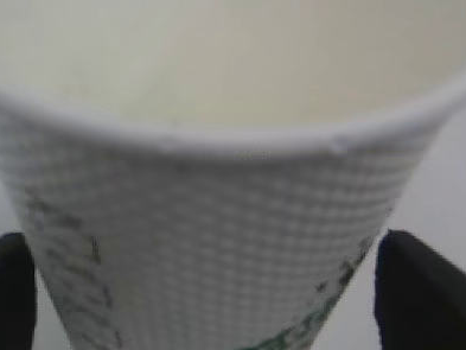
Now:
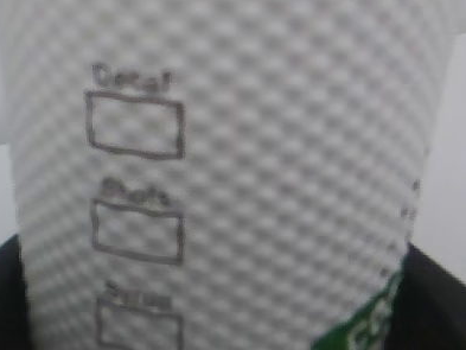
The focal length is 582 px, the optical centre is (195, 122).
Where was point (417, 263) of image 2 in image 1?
on the gripper
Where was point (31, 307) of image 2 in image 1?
on the gripper
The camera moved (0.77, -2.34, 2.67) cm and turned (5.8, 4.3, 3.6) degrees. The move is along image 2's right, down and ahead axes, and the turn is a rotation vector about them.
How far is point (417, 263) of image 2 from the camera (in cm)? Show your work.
Same point in image 1: it moves with the camera, so can't triangulate
Estimated depth ~ 10.1 cm
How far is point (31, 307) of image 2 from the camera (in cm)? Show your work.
Same point in image 1: it moves with the camera, so can't triangulate
Estimated depth ~ 9.3 cm
